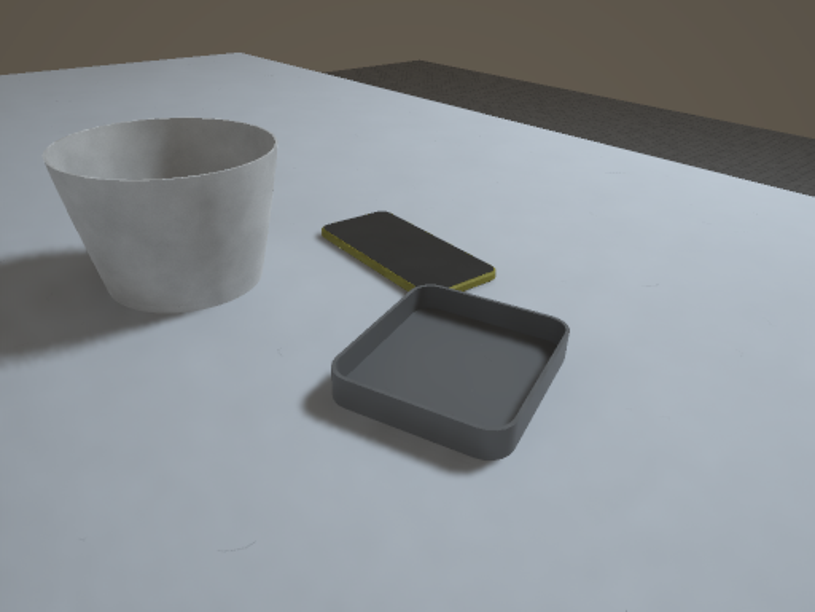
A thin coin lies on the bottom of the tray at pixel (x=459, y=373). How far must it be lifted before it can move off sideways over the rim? 18 millimetres
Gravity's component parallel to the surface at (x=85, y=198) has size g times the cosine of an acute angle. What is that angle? 9 deg
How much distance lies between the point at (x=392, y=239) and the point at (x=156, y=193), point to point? 210 millimetres
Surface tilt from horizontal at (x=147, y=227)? 79 deg
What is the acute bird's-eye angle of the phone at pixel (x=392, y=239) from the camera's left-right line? 52 deg
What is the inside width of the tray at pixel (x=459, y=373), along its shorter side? 106 millimetres
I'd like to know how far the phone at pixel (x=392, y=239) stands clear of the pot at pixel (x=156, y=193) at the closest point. 63 millimetres
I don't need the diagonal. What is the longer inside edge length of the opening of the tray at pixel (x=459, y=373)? 121 millimetres
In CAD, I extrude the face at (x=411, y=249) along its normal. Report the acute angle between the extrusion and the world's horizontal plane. 90 deg
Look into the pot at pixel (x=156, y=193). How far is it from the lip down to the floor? 96 millimetres
